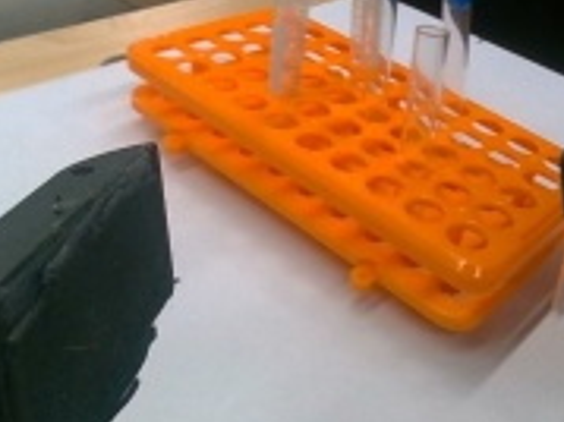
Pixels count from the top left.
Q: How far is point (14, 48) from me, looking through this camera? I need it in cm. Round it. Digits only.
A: 52
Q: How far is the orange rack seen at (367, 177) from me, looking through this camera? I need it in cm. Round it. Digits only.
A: 31
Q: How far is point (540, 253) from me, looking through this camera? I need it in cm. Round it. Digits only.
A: 31
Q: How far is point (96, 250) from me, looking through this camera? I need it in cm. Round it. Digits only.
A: 8
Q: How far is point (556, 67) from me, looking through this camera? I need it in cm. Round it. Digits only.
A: 115
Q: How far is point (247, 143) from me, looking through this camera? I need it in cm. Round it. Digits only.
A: 34
